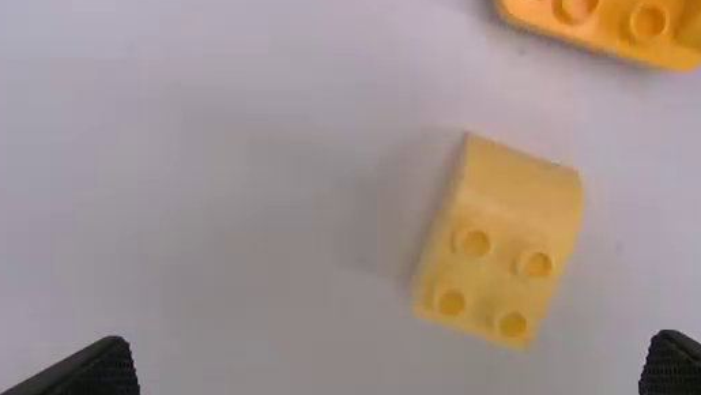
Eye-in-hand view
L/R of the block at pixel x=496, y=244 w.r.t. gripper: right
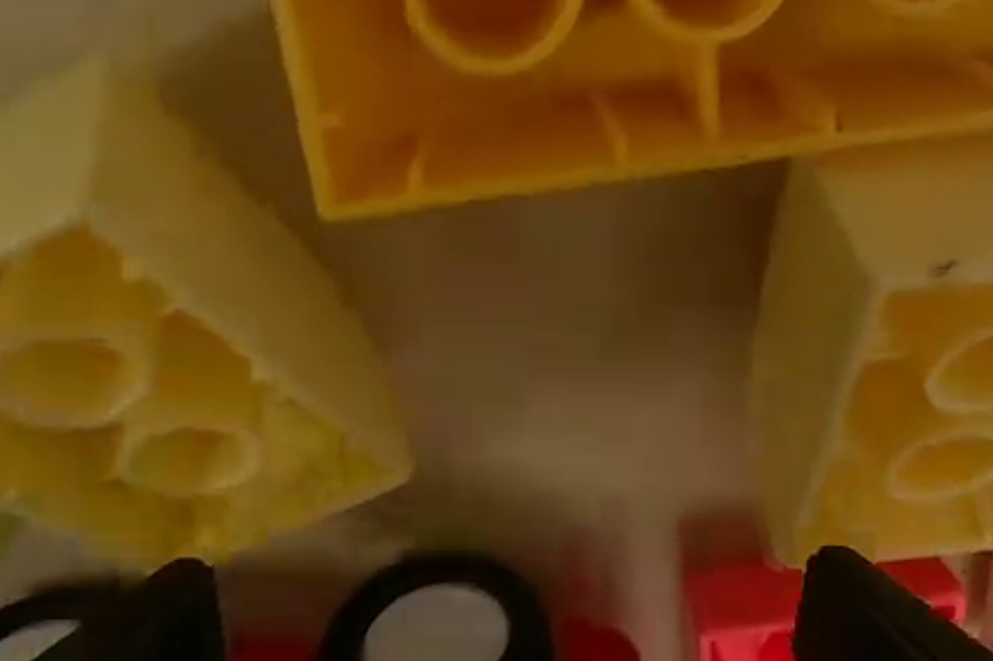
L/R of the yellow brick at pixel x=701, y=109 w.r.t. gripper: right
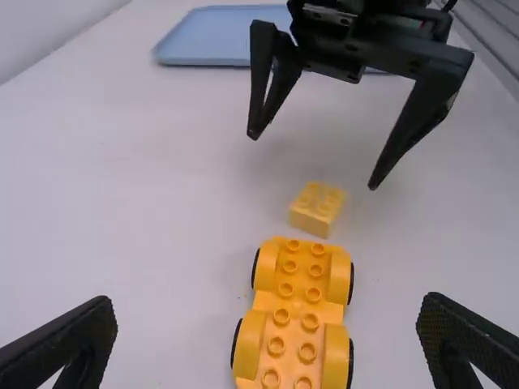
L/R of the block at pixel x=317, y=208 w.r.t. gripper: right
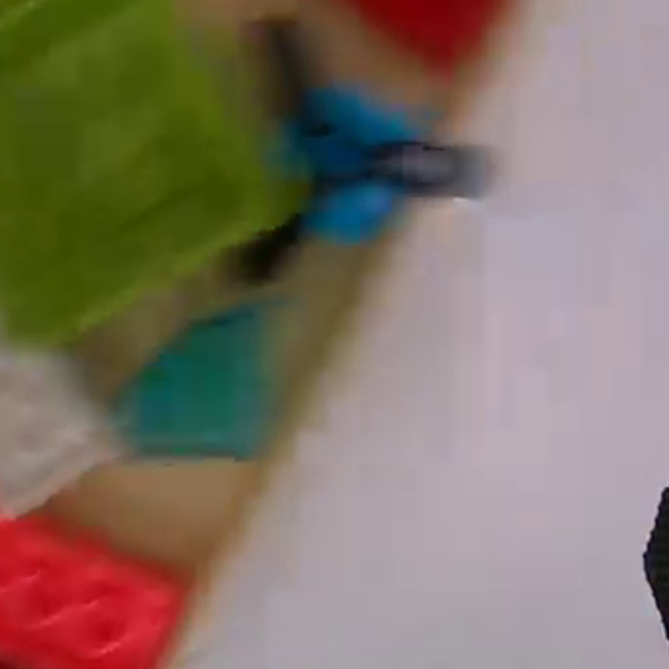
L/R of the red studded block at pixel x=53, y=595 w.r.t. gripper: left
